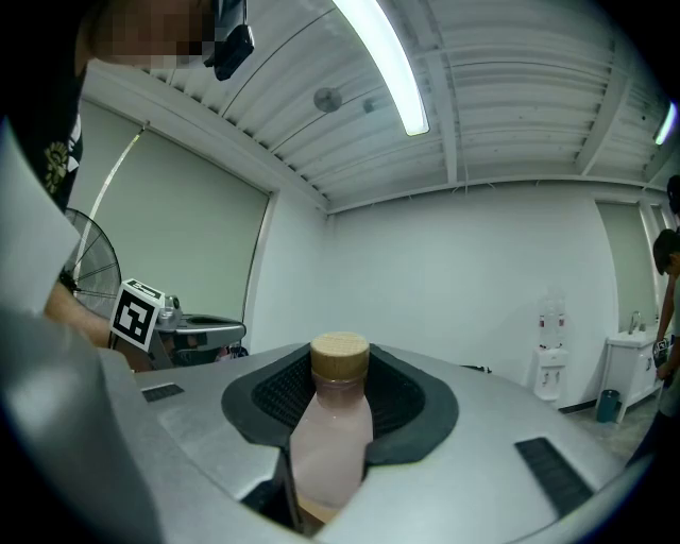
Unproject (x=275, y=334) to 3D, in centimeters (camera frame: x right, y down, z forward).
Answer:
(-77.2, 80.8, 183.2)

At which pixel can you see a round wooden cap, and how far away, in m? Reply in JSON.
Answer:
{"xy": [341, 357], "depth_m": 0.084}

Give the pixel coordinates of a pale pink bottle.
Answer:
(329, 436)

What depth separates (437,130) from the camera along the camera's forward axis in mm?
1175

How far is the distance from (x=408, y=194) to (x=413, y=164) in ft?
1.361

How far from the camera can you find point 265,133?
1416 mm

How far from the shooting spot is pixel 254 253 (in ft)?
6.329

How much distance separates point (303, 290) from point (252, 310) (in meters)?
0.765

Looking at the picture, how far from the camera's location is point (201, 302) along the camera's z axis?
4.623 feet

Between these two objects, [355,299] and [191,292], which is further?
[355,299]

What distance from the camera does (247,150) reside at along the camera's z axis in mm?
1429

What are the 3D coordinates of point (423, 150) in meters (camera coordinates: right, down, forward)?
(0.960, -1.340, 1.461)

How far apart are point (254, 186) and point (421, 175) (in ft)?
7.338

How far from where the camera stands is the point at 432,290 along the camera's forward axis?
65.47 inches

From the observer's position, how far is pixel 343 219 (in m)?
2.654

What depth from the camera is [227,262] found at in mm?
1664

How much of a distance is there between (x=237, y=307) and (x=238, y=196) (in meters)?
1.382

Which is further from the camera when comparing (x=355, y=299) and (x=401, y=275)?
(x=355, y=299)

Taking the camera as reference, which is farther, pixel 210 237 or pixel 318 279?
pixel 318 279
